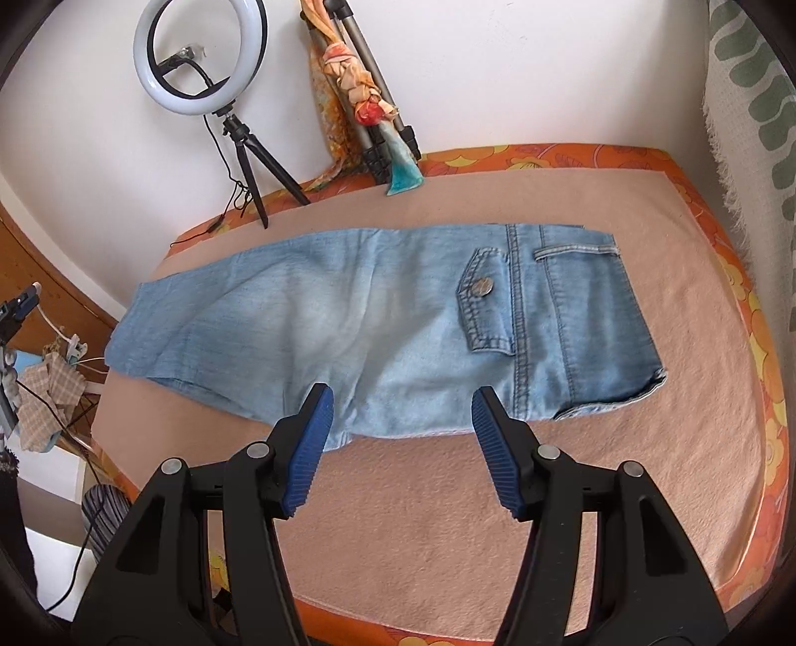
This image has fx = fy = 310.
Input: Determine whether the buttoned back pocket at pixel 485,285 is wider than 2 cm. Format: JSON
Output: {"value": true}
